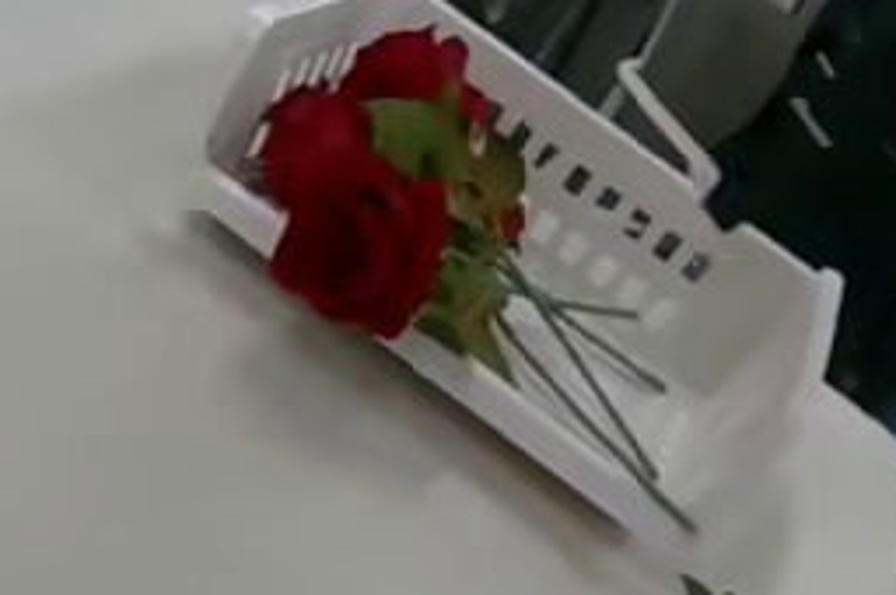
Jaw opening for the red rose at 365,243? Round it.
~8cm
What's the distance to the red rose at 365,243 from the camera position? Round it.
~69cm
